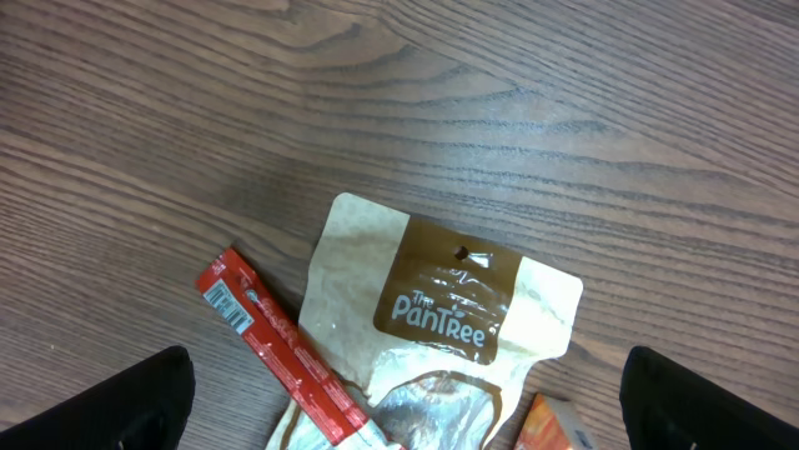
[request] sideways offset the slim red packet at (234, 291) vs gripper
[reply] Approximately 9.5 cm left.
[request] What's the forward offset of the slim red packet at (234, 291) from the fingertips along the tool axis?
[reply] That'd be 12.1 cm.
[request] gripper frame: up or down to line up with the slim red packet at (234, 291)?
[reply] Move the gripper down.
